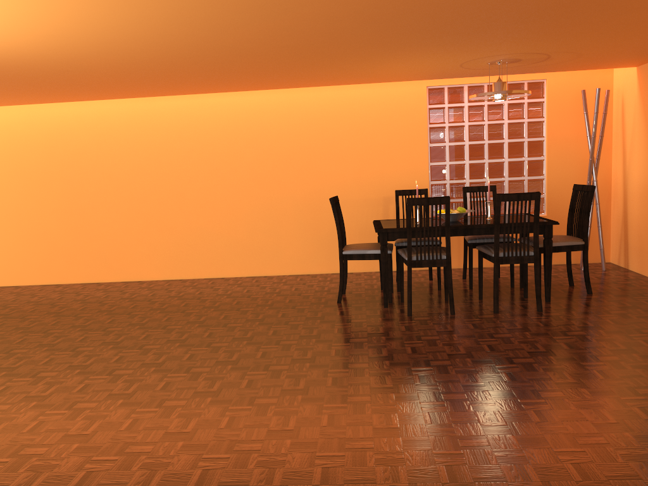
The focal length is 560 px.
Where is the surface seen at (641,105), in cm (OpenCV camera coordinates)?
(260, -112, 459)

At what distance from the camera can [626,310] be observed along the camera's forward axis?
3670mm

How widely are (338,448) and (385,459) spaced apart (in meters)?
0.19

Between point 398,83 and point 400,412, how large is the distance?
3.60 m

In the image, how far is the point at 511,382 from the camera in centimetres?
259

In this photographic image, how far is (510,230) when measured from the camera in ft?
12.9

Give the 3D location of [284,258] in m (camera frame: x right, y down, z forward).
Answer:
(-0.39, 0.15, 5.47)

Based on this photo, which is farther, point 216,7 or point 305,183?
point 305,183

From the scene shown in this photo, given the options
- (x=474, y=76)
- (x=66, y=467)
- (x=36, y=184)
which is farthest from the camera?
(x=36, y=184)

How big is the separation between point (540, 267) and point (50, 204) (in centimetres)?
454

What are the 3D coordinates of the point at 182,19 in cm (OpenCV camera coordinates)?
(-63, -100, 250)

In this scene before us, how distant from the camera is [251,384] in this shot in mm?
2736

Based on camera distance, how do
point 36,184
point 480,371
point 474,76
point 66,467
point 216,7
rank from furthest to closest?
point 36,184 > point 474,76 > point 480,371 > point 216,7 > point 66,467

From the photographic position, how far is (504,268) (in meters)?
5.25

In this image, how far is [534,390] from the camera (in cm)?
250

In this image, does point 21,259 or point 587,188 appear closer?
point 587,188

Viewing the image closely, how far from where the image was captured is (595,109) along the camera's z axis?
473cm

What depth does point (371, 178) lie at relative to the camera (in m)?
5.31

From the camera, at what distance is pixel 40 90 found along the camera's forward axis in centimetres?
426

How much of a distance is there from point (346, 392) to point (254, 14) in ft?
5.74

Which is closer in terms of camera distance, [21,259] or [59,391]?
[59,391]

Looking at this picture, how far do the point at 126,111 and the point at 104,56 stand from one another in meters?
2.31

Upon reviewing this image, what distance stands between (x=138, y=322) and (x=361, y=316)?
159cm
